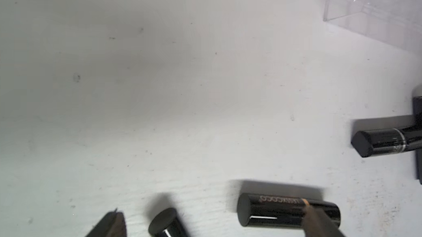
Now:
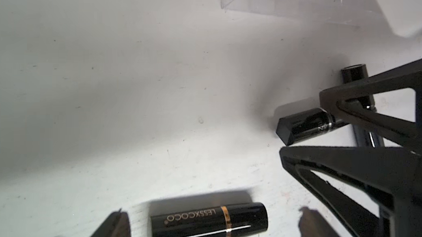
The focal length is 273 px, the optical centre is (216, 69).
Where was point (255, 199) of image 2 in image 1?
[325, 199]
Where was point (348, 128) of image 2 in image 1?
[412, 154]
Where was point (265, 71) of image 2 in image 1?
[350, 85]
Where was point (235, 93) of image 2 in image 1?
[323, 100]
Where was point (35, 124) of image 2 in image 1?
[167, 92]
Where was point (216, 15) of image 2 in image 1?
[318, 26]
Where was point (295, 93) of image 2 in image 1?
[371, 110]
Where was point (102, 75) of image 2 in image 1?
[222, 61]
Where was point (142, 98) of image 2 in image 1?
[249, 88]
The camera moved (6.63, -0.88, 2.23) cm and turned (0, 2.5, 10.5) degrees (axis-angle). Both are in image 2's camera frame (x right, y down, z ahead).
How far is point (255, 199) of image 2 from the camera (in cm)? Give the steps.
Same point in image 1: (325, 199)
Lens distortion: small, but non-square pixels can throw off triangulation
Depth ~ 20.4 cm
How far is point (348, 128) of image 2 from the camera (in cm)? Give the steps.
Same point in image 1: (412, 154)
Lens distortion: small, but non-square pixels can throw off triangulation
Depth ~ 24.5 cm
